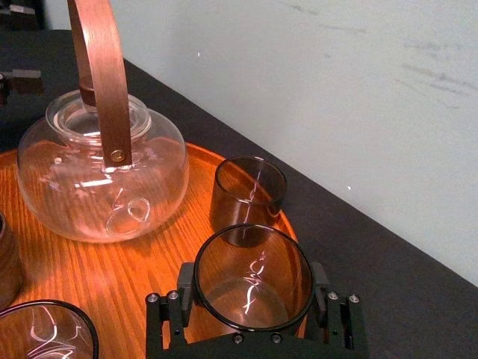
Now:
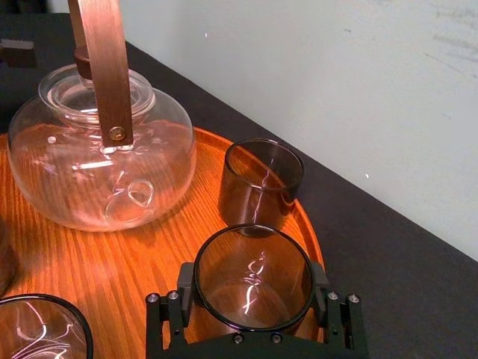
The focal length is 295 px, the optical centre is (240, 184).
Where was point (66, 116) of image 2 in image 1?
[71, 139]
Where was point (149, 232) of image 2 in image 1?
[145, 243]
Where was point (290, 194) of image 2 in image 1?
[275, 207]
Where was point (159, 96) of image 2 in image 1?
[155, 118]
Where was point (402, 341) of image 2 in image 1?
[376, 340]
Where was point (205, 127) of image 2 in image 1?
[198, 143]
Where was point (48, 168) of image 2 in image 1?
[52, 185]
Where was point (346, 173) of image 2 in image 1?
[329, 185]
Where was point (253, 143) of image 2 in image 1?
[241, 160]
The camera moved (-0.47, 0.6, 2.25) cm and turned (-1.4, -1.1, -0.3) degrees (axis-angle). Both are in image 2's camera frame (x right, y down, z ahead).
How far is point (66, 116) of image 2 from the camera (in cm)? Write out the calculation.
In image 1: (71, 139)
Lens distortion: small
With the camera's turn undone = (71, 139) rotated by (1.4, 1.1, 0.3) degrees = (78, 131)
Disparity in y = 131 - 116 = 15 px
Pixels from centre = 131 - 184 = -53 px
Depth = (focal length * move down - pixels from centre * move ahead) / disparity = (295 * 0.6 - (-53) * 2.25) / 15 = (177 - (-119.25)) / 15 = 296.25 / 15 = 19.8 cm
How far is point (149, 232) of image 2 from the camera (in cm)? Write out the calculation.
In image 1: (145, 243)
Lens distortion: small
With the camera's turn undone = (145, 243) rotated by (1.4, 1.1, 0.3) degrees = (151, 235)
Disparity in y = 235 - 232 = 3 px, too small to triangulate
Estimated depth ≈ 24.1 cm
